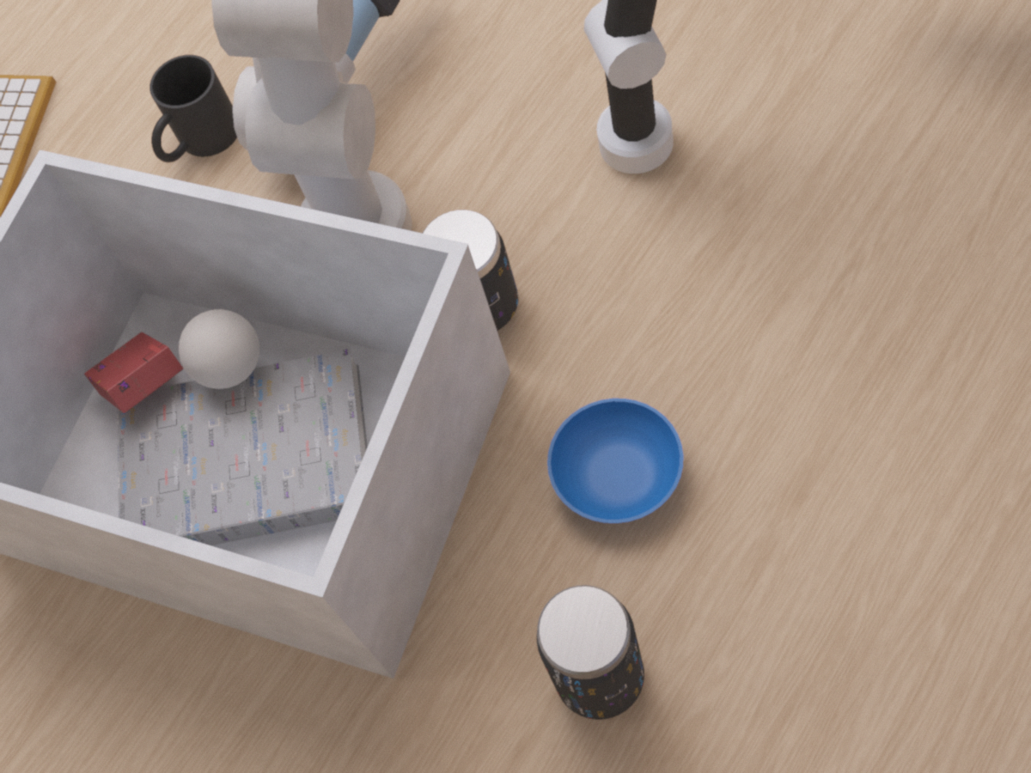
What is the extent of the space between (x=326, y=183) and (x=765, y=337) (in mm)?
421

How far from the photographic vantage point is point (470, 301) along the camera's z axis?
110.3 centimetres

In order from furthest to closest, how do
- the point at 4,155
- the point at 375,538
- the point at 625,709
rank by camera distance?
the point at 4,155 > the point at 625,709 > the point at 375,538

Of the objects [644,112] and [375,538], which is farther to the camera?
[644,112]

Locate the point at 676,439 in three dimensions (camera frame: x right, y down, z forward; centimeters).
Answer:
(13.8, 4.5, 116.8)

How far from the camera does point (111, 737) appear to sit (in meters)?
1.157

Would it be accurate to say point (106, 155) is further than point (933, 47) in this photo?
Yes

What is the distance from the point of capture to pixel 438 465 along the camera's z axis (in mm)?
1124

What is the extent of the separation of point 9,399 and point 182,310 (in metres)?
0.205

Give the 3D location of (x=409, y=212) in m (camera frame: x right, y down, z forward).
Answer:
(-0.105, -0.172, 1.341)

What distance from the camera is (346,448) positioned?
1.207 meters

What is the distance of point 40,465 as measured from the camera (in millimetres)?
1263

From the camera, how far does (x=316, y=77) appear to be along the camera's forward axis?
3.741ft

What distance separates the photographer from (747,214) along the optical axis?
51.11 inches

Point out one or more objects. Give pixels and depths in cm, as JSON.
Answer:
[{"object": "box", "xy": [133, 371], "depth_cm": 122.1}, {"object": "ball", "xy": [219, 349], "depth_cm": 119.9}]

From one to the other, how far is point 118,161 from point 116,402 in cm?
34.4

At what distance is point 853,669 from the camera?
109.1 cm

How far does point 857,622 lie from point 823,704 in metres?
0.074
